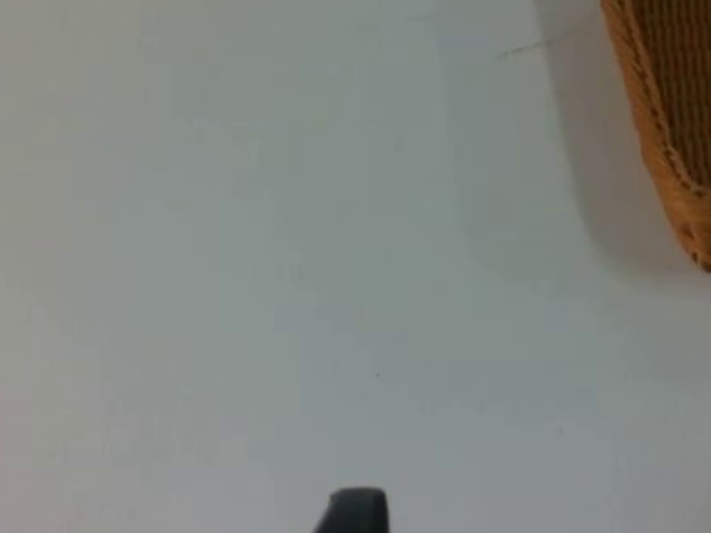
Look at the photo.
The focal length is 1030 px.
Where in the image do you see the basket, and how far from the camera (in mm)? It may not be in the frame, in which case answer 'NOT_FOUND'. (637, 52), 532 millimeters
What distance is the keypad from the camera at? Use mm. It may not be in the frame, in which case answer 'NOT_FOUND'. NOT_FOUND
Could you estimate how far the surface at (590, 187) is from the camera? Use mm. 553 millimeters
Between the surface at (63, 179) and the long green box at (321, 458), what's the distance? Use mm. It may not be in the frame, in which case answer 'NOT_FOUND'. NOT_FOUND
